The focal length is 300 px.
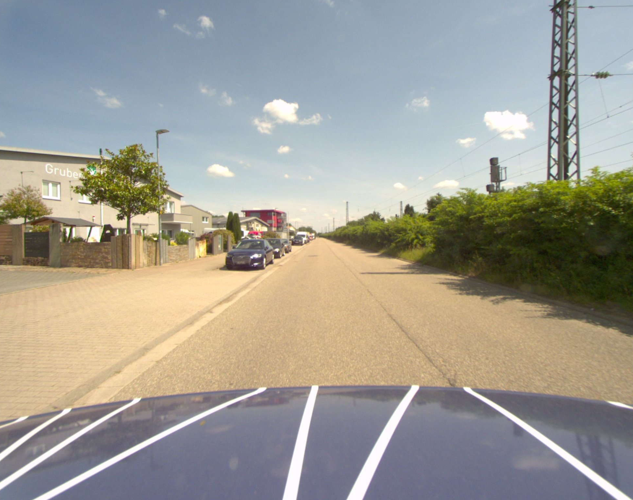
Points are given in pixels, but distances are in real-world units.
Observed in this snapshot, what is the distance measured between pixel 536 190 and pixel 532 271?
209 cm

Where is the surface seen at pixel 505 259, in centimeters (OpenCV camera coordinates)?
(548, 26, 864)

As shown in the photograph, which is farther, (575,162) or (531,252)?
(575,162)

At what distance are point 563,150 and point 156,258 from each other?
16.9 m

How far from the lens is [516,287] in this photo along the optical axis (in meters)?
7.66

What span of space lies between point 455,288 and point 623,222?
398cm

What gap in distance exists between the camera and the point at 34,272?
12358 millimetres

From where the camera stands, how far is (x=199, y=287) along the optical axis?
961cm

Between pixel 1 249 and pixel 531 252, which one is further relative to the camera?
pixel 1 249

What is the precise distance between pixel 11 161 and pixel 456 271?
2559 centimetres

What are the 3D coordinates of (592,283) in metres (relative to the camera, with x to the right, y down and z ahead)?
(5.42, 0.65, 5.87)

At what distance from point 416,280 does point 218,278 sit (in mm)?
7459

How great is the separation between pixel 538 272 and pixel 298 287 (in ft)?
21.0

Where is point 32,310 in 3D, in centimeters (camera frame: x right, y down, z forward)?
(-620, 130, 649)

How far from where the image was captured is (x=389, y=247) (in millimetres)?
24005

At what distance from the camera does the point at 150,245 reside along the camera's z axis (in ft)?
45.6

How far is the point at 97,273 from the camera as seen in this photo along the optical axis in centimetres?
1207

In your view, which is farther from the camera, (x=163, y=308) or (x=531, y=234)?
(x=531, y=234)

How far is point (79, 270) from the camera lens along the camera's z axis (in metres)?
12.9

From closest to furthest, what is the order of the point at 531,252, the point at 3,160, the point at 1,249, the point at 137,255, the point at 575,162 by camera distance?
the point at 531,252 → the point at 575,162 → the point at 137,255 → the point at 1,249 → the point at 3,160

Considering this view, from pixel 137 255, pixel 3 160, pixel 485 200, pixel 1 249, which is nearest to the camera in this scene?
pixel 485 200

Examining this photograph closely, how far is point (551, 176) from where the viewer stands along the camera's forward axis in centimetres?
998

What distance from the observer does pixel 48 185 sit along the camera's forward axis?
20153 mm
